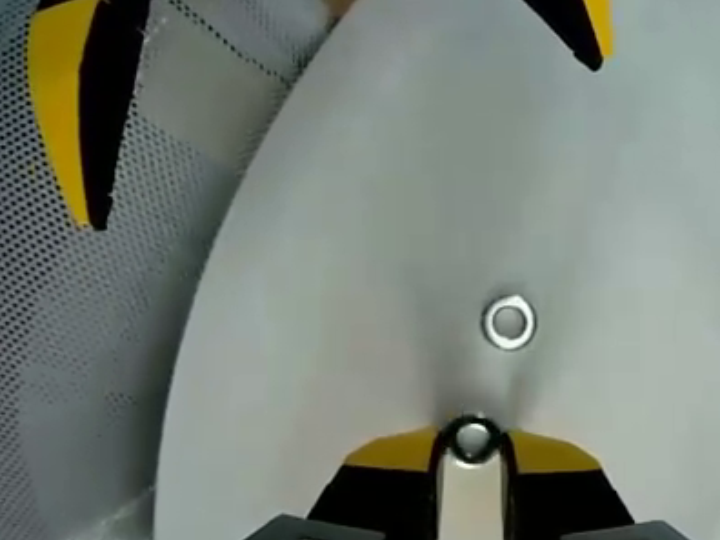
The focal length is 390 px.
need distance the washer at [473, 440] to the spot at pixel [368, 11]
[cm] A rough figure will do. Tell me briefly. The distance from the washer at [473, 440] to the spot at pixel [368, 11] is 22 centimeters.
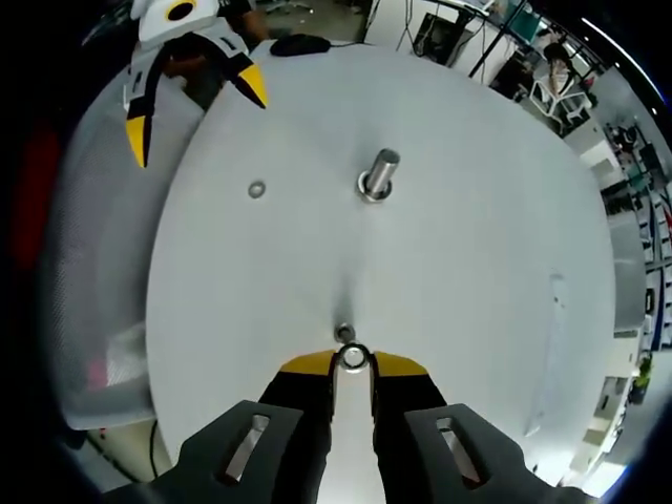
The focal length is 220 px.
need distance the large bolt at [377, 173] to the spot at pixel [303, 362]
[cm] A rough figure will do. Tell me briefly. The distance from the large bolt at [377, 173] to the spot at pixel [303, 362] is 16 centimeters.
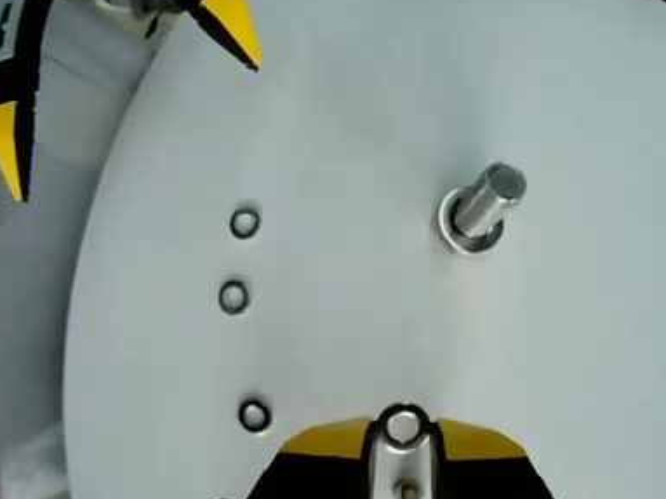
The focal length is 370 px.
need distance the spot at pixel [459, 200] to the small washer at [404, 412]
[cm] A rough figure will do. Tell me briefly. The distance from the spot at pixel [459, 200] to the small washer at [404, 412] is 11 centimeters.
